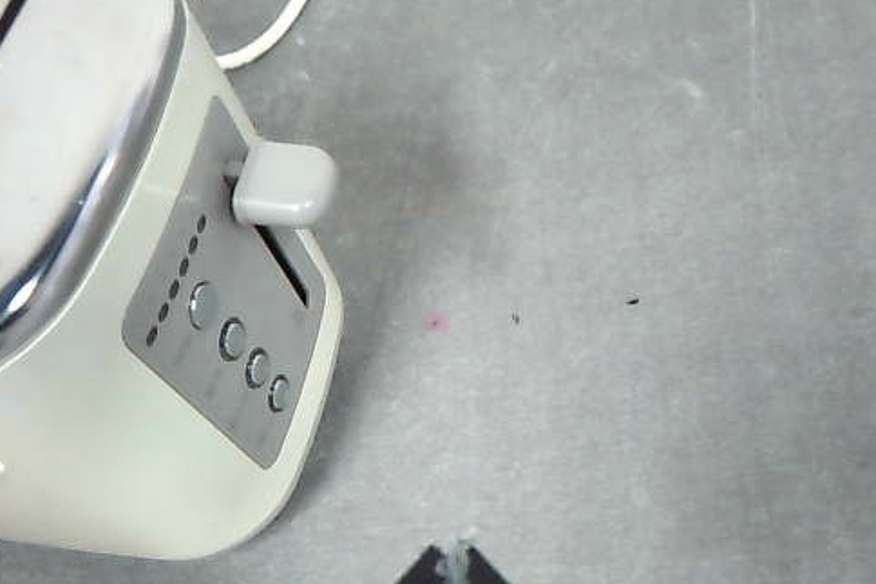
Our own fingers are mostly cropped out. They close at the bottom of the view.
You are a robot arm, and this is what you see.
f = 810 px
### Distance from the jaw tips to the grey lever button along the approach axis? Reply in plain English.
Around 137mm to go.

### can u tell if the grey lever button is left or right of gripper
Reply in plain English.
I'd say left.

